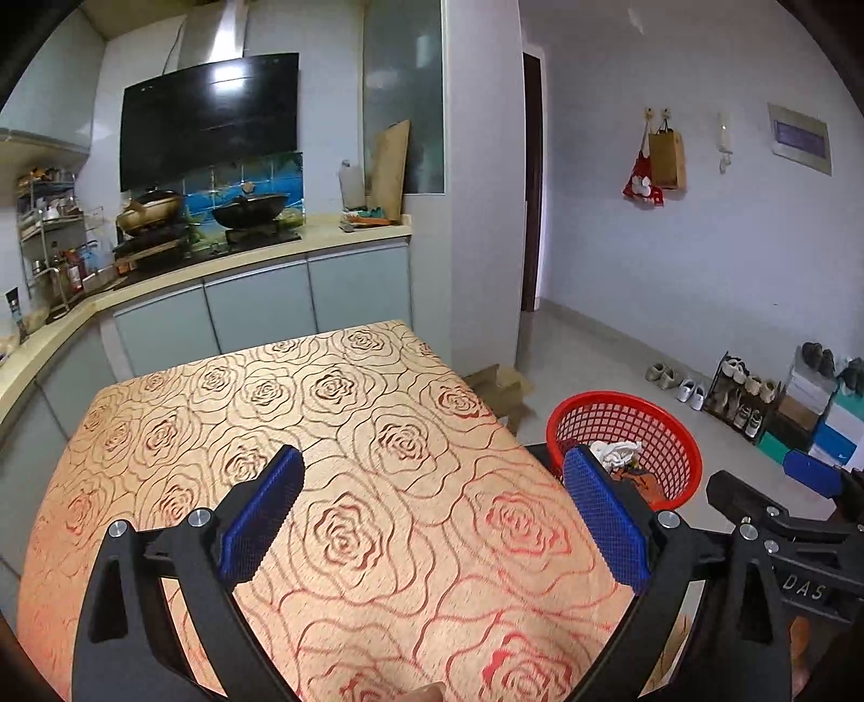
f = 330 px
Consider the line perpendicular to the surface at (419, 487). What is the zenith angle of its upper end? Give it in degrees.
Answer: around 0°
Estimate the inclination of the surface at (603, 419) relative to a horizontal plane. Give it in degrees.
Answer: around 79°
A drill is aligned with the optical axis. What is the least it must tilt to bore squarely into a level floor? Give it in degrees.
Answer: around 62°
